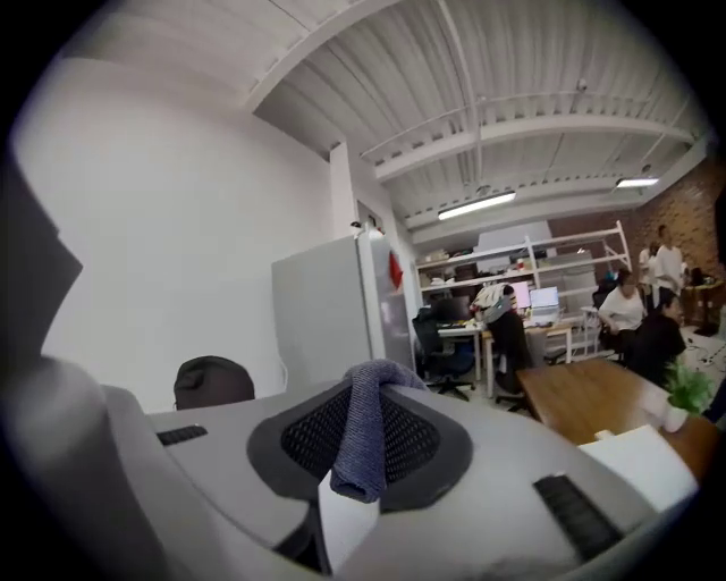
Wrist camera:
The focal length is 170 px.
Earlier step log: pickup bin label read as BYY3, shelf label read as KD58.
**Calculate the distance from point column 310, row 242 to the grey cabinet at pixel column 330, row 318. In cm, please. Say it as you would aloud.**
seventy-five centimetres

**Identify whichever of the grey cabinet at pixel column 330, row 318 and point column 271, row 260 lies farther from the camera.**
point column 271, row 260

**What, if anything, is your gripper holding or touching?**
A dark blue-grey piece of knitted-looking fabric is draped over my gripper.

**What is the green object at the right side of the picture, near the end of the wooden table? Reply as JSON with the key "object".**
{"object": "potted plant"}

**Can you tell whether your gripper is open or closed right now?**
I can't tell for sure, because the fabric hides where the fingers would meet.

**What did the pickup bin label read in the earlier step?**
The pickup bin label read BYY3.

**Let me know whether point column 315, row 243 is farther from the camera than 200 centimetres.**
no

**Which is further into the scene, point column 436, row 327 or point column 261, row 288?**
point column 436, row 327

